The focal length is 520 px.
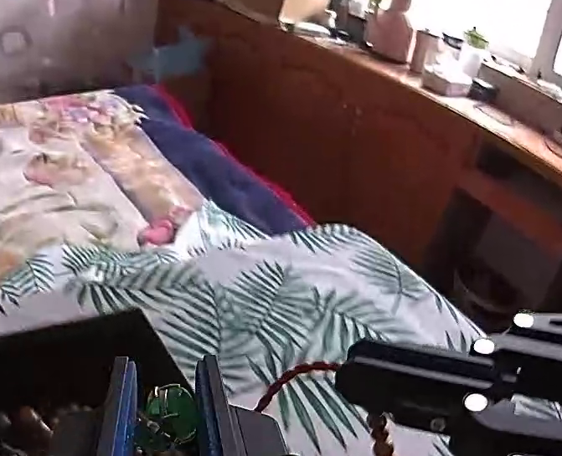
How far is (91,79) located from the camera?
2.047m

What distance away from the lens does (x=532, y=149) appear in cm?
120.7

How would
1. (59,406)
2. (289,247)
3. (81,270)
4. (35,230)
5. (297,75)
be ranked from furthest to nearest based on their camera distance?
(297,75) > (35,230) > (81,270) > (289,247) > (59,406)

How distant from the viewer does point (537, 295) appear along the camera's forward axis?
1.588 meters

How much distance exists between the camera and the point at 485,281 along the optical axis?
164.4 centimetres

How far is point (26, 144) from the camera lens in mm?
1082

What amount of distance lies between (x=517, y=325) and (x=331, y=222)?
1.520 m

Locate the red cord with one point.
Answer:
(378, 449)

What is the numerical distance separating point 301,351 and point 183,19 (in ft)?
6.396

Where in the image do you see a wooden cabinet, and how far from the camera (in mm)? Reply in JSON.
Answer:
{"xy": [378, 127], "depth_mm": 1499}

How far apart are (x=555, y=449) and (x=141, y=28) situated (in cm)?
228.9

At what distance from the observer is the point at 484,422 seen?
0.135 meters

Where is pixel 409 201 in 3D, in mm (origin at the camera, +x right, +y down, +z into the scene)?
(380, -78, 1479)

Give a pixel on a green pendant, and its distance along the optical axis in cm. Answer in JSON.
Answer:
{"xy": [168, 409], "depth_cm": 12.1}

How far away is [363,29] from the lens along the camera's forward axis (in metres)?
1.802

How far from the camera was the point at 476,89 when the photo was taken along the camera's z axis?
1.518 m

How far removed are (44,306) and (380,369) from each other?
0.826 ft

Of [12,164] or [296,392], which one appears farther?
[12,164]

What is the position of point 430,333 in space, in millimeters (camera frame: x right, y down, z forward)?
(128, 86, 416)

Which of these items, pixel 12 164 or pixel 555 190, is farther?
pixel 555 190
